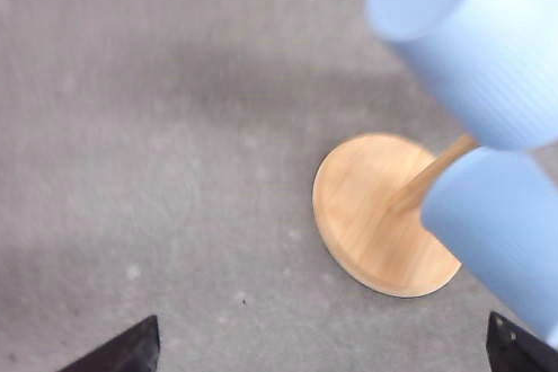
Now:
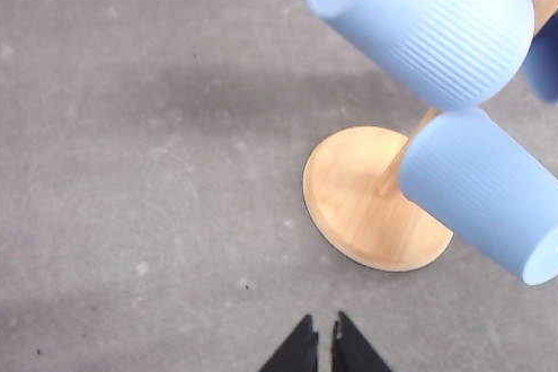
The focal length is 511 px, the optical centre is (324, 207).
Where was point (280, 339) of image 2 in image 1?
[274, 363]
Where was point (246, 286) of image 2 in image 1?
[243, 301]
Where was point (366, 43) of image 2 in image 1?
[428, 76]
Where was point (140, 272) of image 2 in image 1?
[130, 275]
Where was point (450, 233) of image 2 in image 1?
[458, 263]
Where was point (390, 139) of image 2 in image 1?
[409, 152]
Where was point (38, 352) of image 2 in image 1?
[12, 357]
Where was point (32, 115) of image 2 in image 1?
[25, 84]
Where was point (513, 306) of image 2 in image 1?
hidden
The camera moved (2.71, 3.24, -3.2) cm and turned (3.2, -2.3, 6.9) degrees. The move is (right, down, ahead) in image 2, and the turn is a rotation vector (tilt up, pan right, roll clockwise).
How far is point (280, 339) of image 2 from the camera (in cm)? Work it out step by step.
Same point in image 1: (274, 363)
Lens distortion: small
Without the rotation = (274, 363) rotated by (-3.2, 2.3, -6.9) degrees = (315, 398)
Disparity in y = 398 - 339 = 59 px
Pixels from centre = 398 - 207 = 191 px
Depth = (focal length · move down - pixels from centre · move ahead) / disparity = (511 · 3.24 - 191 · (-3.2)) / 59 = (1655.64 - (-611.2)) / 59 = 2266.84 / 59 = 38.4 cm
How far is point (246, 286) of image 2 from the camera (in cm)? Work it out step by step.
Same point in image 1: (243, 301)
Lens distortion: small
Without the rotation = (243, 301) rotated by (-3.2, 2.3, -6.9) degrees = (277, 338)
Disparity in y = 338 - 286 = 52 px
Pixels from centre = 338 - 207 = 131 px
Depth = (focal length · move down - pixels from centre · move ahead) / disparity = (511 · 3.24 - 131 · (-3.2)) / 52 = (1655.64 - (-419.2)) / 52 = 2074.84 / 52 = 39.9 cm
